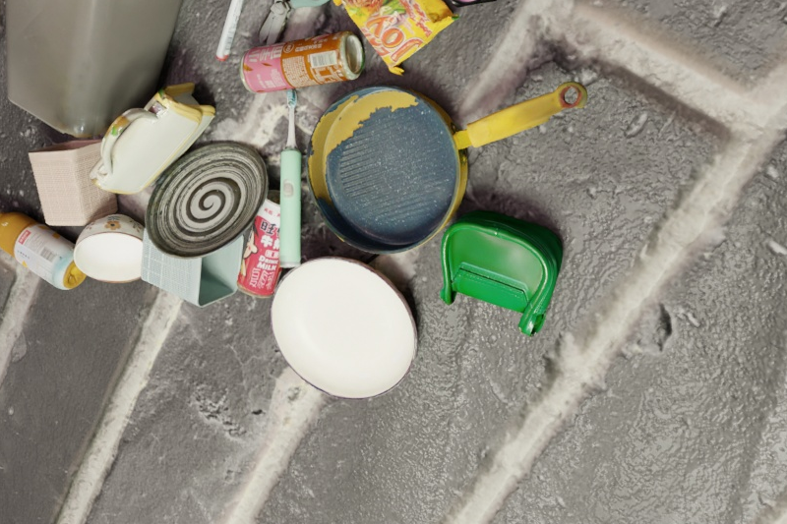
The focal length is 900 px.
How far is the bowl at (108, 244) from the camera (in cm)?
128.2
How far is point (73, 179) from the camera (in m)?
1.256
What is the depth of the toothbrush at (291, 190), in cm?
111.1
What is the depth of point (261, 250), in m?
1.135
